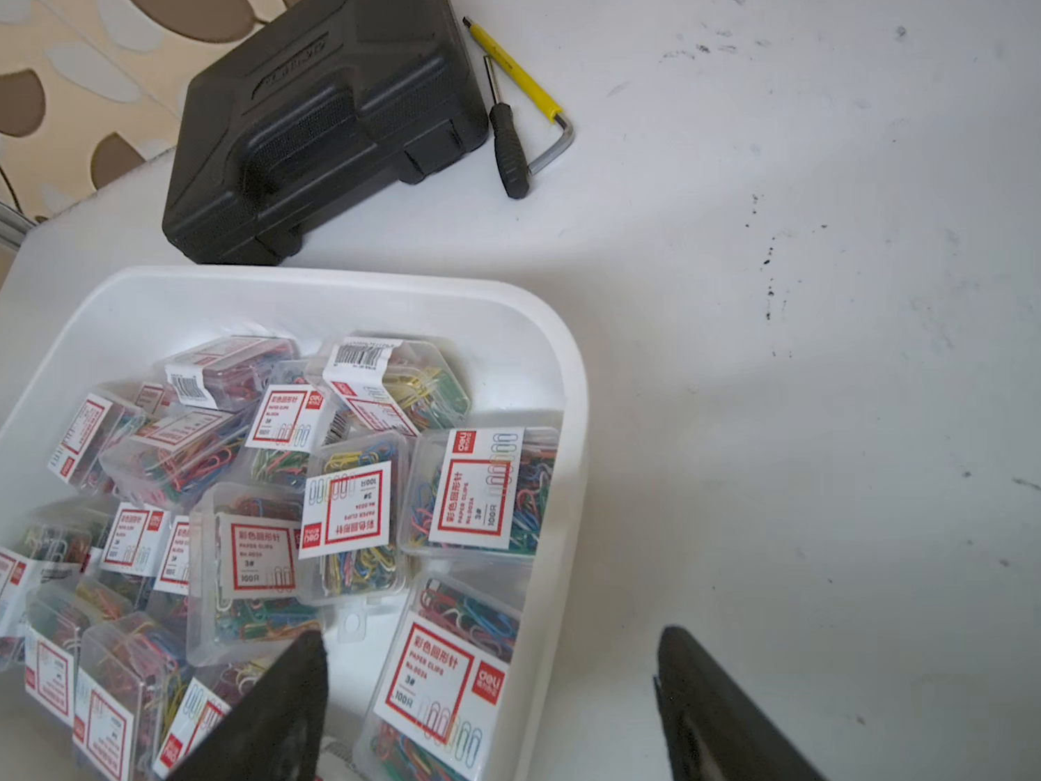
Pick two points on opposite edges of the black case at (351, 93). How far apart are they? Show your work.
Real span ~ 22.8 cm
Edge pixels: (166, 200), (459, 32)
Span in pixels = sqrt((459 - 166)**2 + (200 - 32)**2) = 338 px
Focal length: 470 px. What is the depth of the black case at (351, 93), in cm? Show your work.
Distance = focal length * real span / span in pixels = 470 * 22.8 / 338 = 31.7 cm
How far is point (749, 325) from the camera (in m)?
0.20
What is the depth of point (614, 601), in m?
0.18
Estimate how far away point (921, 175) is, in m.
0.20
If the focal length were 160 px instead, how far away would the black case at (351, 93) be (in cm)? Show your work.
Distance = focal length * real span / span in pixels = 160 * 22.8 / 338 = 10.8 cm
